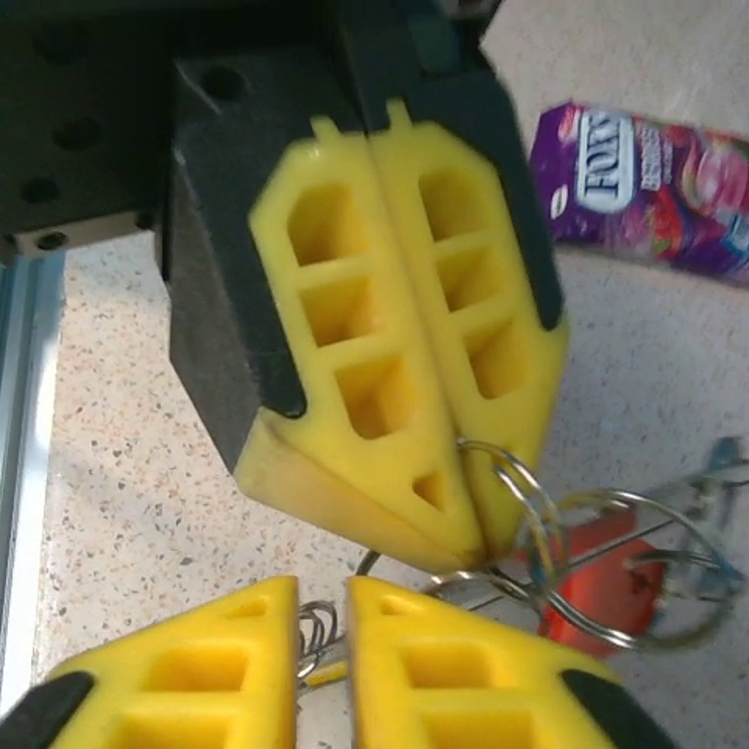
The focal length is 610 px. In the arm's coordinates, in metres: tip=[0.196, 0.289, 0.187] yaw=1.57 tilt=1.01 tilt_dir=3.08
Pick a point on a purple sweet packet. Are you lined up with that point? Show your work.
Purple sweet packet: pixel (632, 186)
Where the gripper would land if lowered straight down: (280, 698)
Error right in the image ≈ 0.207 m
Error up in the image ≈ 0.276 m
Image right, in the arm's axes = (cos(yaw), sin(yaw)) = (cos(1.57), sin(1.57)) = (0.001, 1.000)
Image up, in the arm's axes = (-sin(yaw), cos(yaw)) = (-1.000, 0.001)
Move = error right × image right + error up × image up = 0.207 × (0.001, 1.000) + 0.276 × (-1.000, 0.001) = (-0.276, 0.207) m
New position = tip + move = (0.196, 0.289) + (-0.276, 0.207) = (-0.080, 0.496) m
Length of the move = √((-0.276)² + 0.207²) = 0.345 m
Lined up (within 0.02 m)? 0.345 ≥ 0.02, so no
